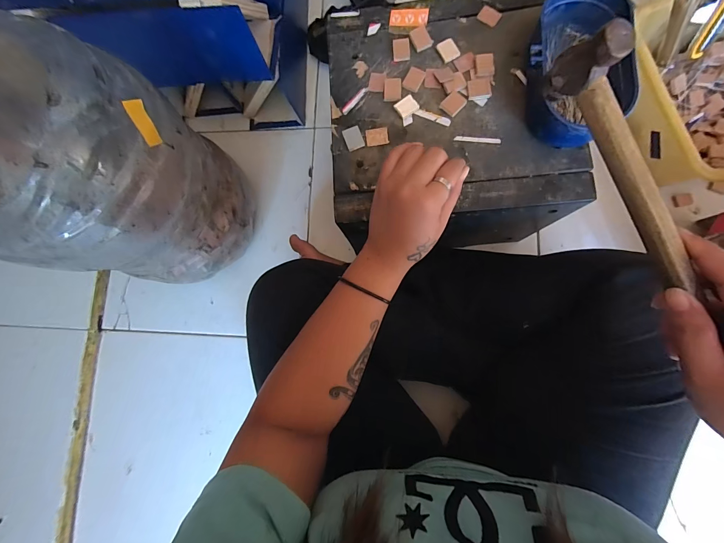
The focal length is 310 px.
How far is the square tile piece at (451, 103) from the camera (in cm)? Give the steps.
Edges: (462, 94), (444, 112)
Physical size ≈ 2.8 cm
Apparent size = √((462 - 444)² + (112 - 94)²) = 25 px
Depth = focal length · physical size / apparent size = 310 · 2.8 / 25 = 34.7 cm
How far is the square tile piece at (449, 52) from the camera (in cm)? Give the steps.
Edges: (442, 41), (454, 60)
Physical size ≈ 2.6 cm
Apparent size = √((454 - 442)² + (60 - 41)²) = 22 px
Depth = focal length · physical size / apparent size = 310 · 2.6 / 22 = 36.6 cm
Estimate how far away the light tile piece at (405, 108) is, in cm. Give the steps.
Edges: (398, 113), (415, 100)
Physical size ≈ 2.5 cm
Apparent size = √((415 - 398)² + (113 - 100)²) = 21 px
Depth = focal length · physical size / apparent size = 310 · 2.5 / 21 = 36.9 cm
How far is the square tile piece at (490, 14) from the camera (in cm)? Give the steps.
Edges: (480, 10), (498, 22)
Physical size ≈ 2.5 cm
Apparent size = √((498 - 480)² + (22 - 10)²) = 22 px
Depth = focal length · physical size / apparent size = 310 · 2.5 / 22 = 35.2 cm
